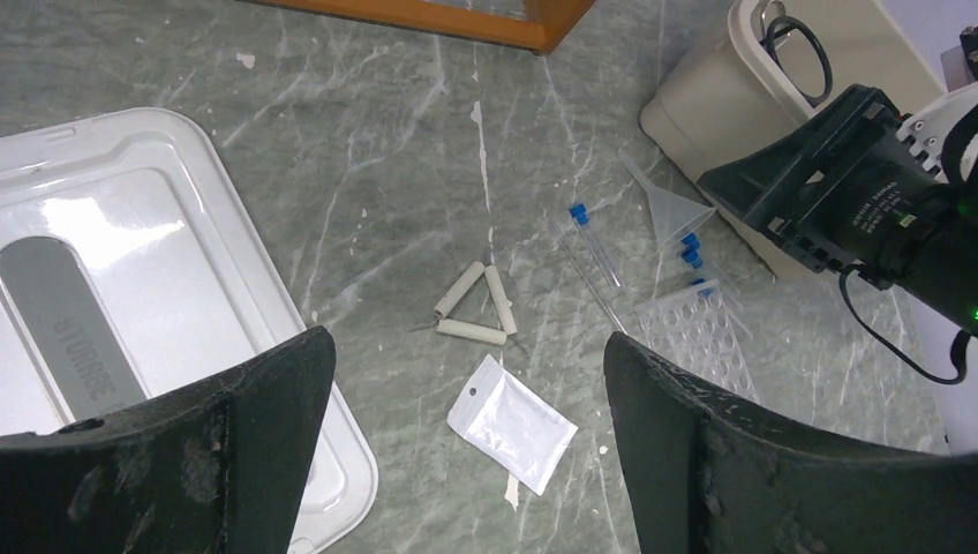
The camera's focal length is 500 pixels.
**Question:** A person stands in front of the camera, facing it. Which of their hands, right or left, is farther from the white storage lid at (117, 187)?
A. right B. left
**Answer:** B. left

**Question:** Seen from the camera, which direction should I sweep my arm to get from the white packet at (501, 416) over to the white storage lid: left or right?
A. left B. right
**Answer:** A. left

